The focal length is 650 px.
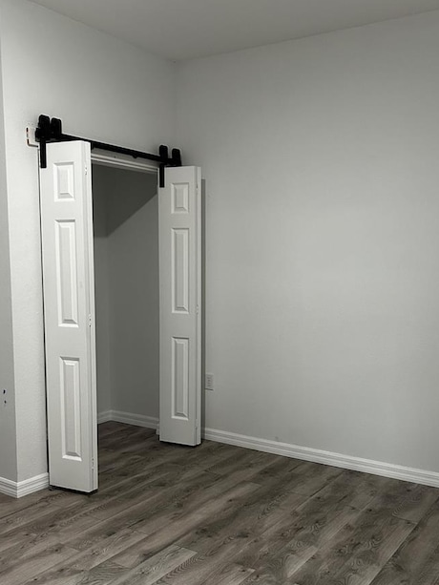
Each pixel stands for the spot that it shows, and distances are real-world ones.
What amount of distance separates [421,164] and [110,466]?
9.15ft

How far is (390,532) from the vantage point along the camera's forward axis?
326 cm

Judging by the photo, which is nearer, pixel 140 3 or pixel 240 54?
pixel 140 3

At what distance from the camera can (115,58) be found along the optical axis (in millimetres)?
4411

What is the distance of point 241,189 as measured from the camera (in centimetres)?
466

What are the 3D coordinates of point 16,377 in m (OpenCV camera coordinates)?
(-1.18, 0.50, 3.77)

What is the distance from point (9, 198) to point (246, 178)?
5.52 ft

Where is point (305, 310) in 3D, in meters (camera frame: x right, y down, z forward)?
(0.59, 0.13, 4.41)

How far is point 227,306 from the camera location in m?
4.77

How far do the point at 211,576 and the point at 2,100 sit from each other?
273 centimetres

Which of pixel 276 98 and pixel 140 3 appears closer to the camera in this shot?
pixel 140 3

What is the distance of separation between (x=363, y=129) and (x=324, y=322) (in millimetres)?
1257

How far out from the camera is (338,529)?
10.8ft

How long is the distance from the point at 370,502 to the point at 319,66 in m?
2.77

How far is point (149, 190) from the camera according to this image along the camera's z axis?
16.8ft

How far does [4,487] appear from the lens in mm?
3819

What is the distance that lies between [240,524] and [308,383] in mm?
1308

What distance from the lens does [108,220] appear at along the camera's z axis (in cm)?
540

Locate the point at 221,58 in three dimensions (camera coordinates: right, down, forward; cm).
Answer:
(2, -165, 471)

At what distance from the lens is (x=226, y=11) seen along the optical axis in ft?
12.9
